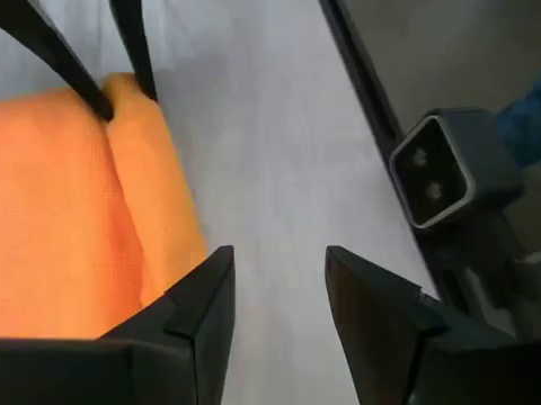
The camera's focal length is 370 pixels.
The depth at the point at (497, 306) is 17 cm.
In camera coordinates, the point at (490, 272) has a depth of 17 cm.
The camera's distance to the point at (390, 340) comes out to 7 cm.
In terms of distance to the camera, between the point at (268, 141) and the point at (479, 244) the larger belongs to the point at (268, 141).
